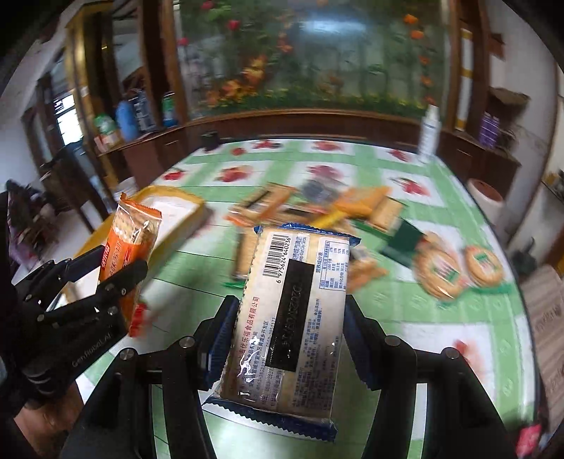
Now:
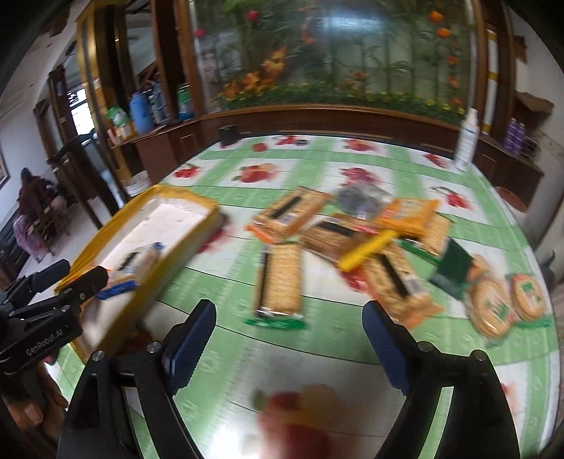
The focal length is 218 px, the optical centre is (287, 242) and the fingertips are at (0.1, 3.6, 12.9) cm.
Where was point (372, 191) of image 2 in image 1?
[331, 183]
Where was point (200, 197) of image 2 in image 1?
[189, 195]
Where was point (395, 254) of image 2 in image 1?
[346, 230]
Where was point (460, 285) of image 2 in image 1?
[407, 254]
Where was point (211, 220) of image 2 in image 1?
[198, 213]
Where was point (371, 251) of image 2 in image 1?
[321, 227]
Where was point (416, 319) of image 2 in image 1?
[364, 280]
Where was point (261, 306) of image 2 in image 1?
[236, 271]
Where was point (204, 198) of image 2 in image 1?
[192, 195]
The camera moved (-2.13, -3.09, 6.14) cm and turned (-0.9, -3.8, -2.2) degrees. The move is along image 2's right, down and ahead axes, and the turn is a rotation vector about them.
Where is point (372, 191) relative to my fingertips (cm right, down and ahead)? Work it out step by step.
Match in image 1: (331, 183)
Lens distortion: too large to triangulate
Depth by eye ≈ 28.3 cm
Right of the camera ≈ 11.9 cm
Down from the camera ≈ -7.1 cm
Offset = (right, down, depth) - fingertips = (11.9, -7.1, 28.3) - (0.1, 3.6, 12.9) = (11.8, -10.7, 15.4) cm
Would closing now pinch that exact spot? no
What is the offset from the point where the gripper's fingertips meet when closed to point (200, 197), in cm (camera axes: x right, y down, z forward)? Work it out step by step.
Match in image 1: (189, 195)
Lens distortion: small
With the camera's turn undone = (189, 195) rotated by (0.9, 3.8, 2.2) degrees = (207, 189)
Shift in y = 189 - 197 = -8 px, too small to triangulate
Depth by eye ≈ 31.3 cm
Right of the camera ≈ -13.5 cm
Down from the camera ≈ -7.0 cm
Offset = (right, down, depth) - fingertips = (-13.5, -7.0, 31.3) - (0.1, 3.6, 12.9) = (-13.6, -10.6, 18.4) cm
Would closing now pinch that exact spot? no
